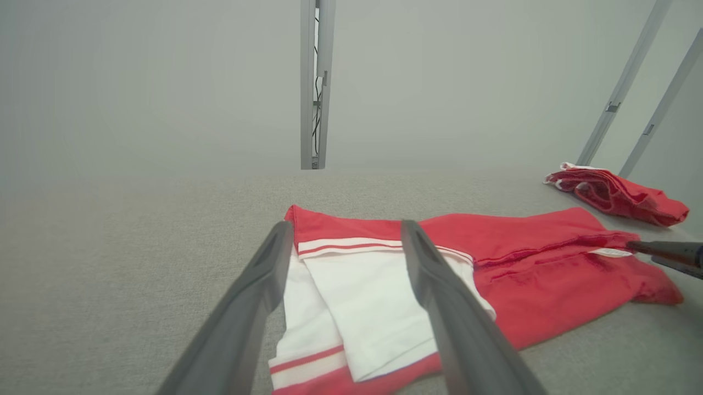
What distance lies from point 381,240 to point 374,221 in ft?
0.09

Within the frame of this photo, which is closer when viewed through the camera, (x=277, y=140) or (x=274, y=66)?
(x=274, y=66)

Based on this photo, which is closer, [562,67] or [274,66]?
[274,66]

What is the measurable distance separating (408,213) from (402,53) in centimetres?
51.5

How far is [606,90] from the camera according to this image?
85.3 centimetres

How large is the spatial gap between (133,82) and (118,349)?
616mm

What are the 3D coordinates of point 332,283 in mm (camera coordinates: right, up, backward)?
(-16, -58, -210)

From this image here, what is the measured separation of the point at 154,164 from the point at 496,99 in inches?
37.52

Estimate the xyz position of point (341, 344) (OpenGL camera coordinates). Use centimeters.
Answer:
(-0.7, -8.4, -16.5)

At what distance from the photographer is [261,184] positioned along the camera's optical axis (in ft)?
1.26

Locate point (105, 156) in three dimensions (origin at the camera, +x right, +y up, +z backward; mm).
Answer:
(-584, 126, -612)

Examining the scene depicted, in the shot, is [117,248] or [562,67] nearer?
[117,248]

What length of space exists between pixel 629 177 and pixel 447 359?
126.0 cm

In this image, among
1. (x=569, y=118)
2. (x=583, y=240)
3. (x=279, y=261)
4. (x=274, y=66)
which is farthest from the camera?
(x=569, y=118)

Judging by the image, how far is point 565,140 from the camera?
3.044 ft

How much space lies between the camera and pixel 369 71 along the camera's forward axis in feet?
2.21

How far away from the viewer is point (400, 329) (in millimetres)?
179

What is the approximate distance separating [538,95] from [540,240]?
751 mm

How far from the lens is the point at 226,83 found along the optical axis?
0.60m

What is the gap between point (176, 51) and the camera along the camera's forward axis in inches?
21.44

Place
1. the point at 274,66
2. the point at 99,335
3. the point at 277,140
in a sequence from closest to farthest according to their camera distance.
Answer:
1. the point at 99,335
2. the point at 274,66
3. the point at 277,140

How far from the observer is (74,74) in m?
0.52

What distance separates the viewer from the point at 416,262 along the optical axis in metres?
0.09
